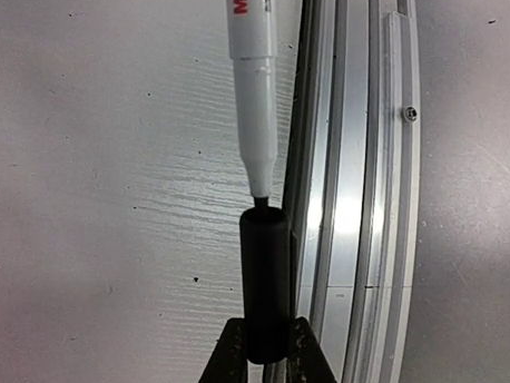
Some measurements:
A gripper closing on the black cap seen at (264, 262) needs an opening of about 0.01 m.
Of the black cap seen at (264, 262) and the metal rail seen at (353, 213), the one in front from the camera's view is the black cap.
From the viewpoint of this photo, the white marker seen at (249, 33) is 0.07 m away.
